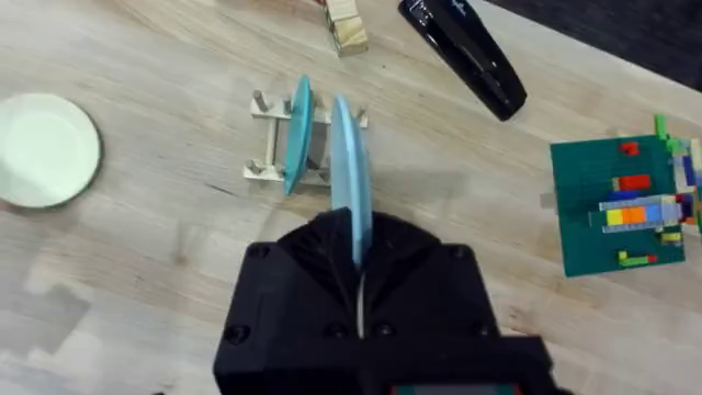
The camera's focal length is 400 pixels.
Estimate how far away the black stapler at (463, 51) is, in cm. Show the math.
True size ≈ 5.8 cm
Opposite edges: (449, 65), (486, 31)
Size in the image = √((486 − 449)² + (65 − 31)²) = 50 px
Distance from the camera = focal length × true size ÷ size in the image = 400 × 5.8 ÷ 50 = 46.4 cm
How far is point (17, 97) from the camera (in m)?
0.404
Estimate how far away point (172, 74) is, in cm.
42.9
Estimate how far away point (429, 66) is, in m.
0.468
